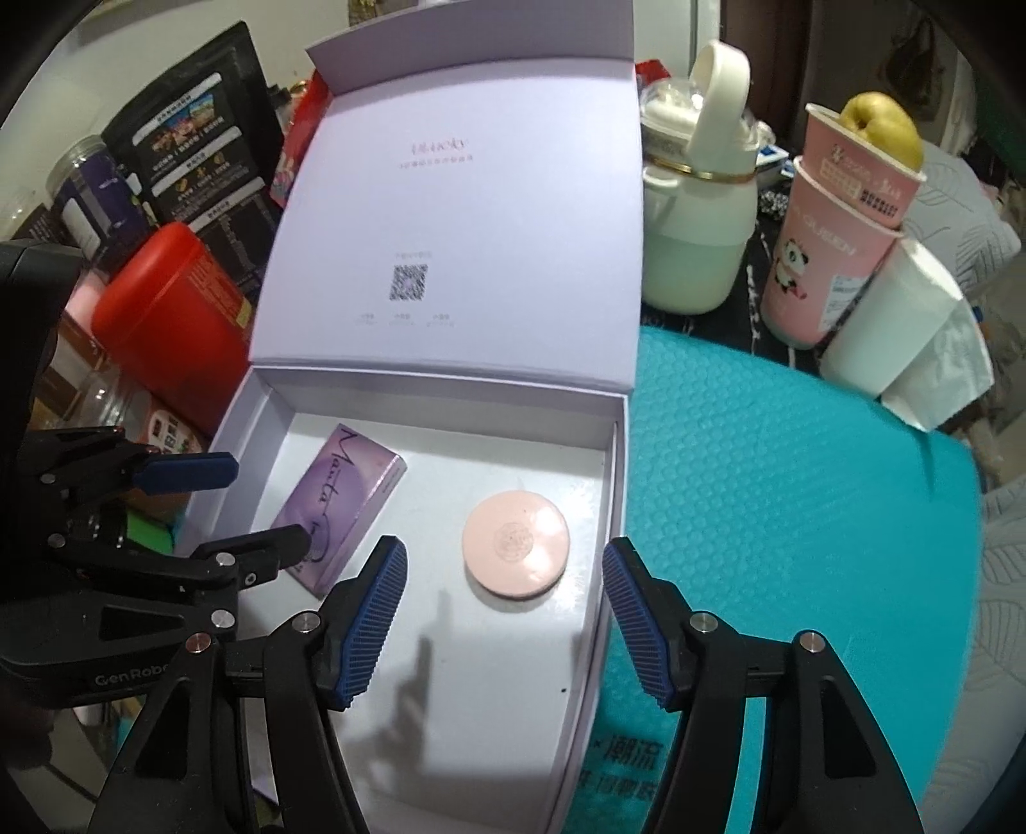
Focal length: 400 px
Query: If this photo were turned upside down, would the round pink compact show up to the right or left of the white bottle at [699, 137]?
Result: right
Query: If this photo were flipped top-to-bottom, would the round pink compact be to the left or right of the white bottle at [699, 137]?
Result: left
